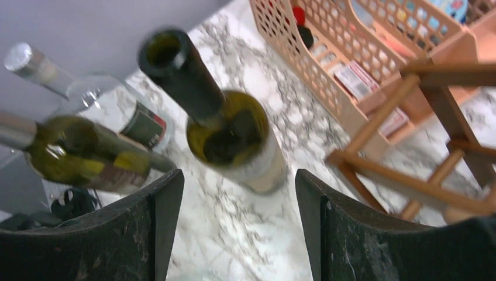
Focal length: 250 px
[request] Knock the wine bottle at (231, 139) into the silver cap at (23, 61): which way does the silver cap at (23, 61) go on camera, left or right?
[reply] left
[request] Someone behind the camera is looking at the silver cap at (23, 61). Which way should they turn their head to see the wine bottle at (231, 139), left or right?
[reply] right
